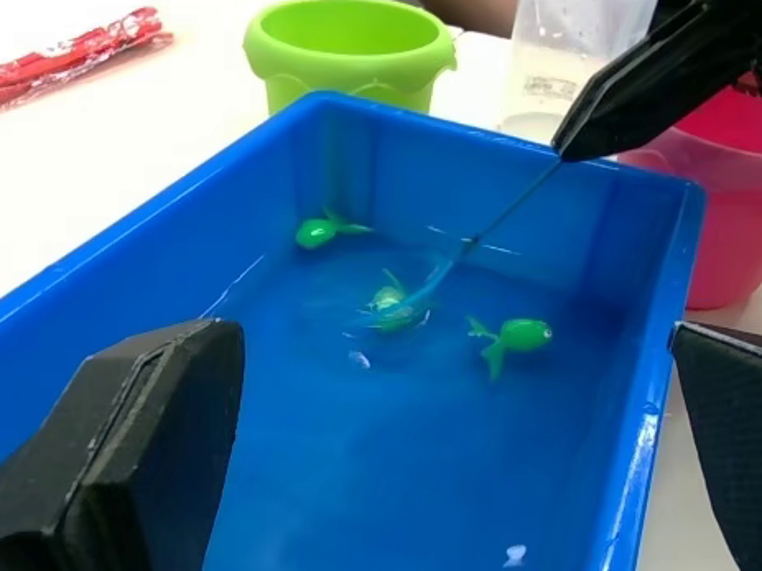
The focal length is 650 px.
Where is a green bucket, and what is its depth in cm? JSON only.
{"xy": [402, 64], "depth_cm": 29.4}
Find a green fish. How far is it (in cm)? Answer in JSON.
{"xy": [519, 333], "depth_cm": 27.1}
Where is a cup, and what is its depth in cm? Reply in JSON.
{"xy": [575, 23], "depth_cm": 36.5}
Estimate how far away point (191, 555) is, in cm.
7.3
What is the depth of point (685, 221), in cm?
22.6
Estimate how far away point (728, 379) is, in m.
0.08
